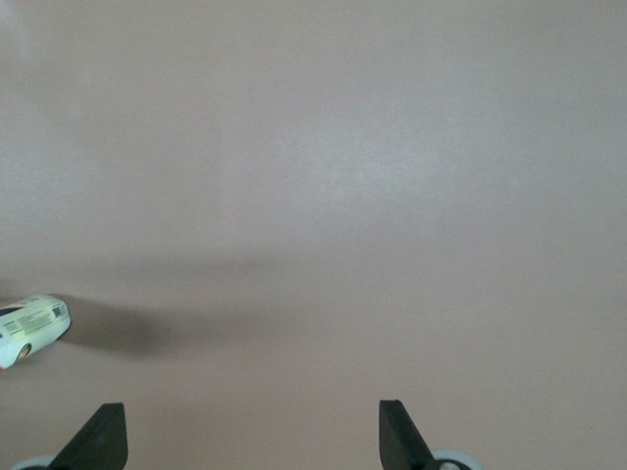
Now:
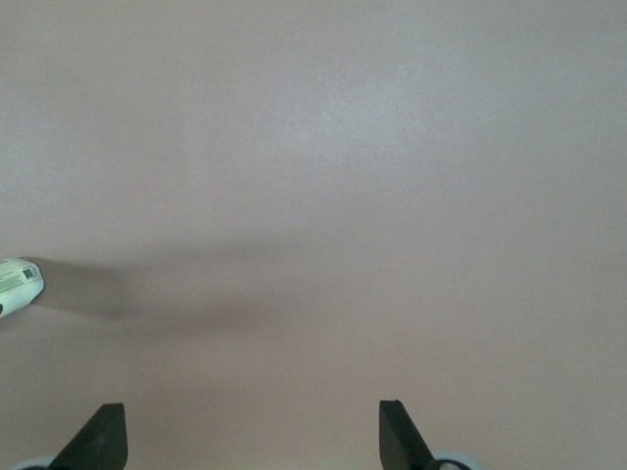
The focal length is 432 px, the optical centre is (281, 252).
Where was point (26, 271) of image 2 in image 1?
[55, 310]
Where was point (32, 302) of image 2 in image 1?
[58, 340]
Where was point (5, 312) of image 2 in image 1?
[32, 351]
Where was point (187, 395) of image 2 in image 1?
[203, 442]
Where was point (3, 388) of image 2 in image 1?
[19, 423]
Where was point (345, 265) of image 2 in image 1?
[371, 322]
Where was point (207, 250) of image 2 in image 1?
[235, 299]
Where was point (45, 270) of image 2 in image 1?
[72, 308]
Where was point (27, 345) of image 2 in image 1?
[47, 381]
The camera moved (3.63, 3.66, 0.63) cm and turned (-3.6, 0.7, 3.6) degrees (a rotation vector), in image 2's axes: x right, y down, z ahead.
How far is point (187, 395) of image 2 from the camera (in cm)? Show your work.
Same point in image 1: (203, 442)
Lens distortion: small
Corrected for the turn = (203, 442) rotated by (3.6, -0.7, -3.6) degrees = (211, 415)
Shift in x = 211 - 187 = 24 px
Pixels from centre = 211 - 281 = -70 px
Depth = (focal length * move right - pixels from centre * move ahead) / shift = (432 * 3.63 - (-70) * 0.63) / 24 = (1568.16 - (-44.1)) / 24 = 1612.26 / 24 = 67.2 cm
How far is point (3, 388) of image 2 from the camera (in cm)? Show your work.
Same point in image 1: (19, 423)
Lens distortion: small
Corrected for the turn = (19, 423) rotated by (3.6, -0.7, -3.6) degrees = (28, 409)
Shift in x = 28 - 3 = 25 px
Pixels from centre = 28 - 281 = -253 px
Depth = (focal length * move right - pixels from centre * move ahead) / shift = (432 * 3.63 - (-253) * 0.63) / 25 = (1568.16 - (-159.39)) / 25 = 1727.55 / 25 = 69.1 cm
